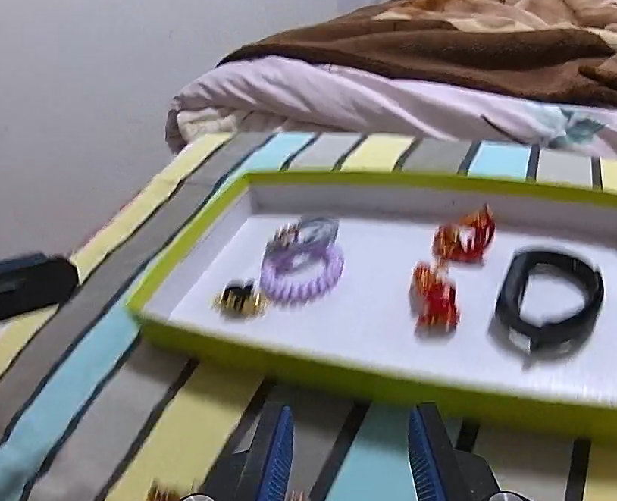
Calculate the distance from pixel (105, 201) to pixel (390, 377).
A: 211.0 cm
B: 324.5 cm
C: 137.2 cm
C
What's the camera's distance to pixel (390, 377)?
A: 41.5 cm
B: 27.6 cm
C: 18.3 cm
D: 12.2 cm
C
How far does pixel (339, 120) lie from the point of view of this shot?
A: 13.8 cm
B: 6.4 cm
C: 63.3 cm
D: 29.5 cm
C
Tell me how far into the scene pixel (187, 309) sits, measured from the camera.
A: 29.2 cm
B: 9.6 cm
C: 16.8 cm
A
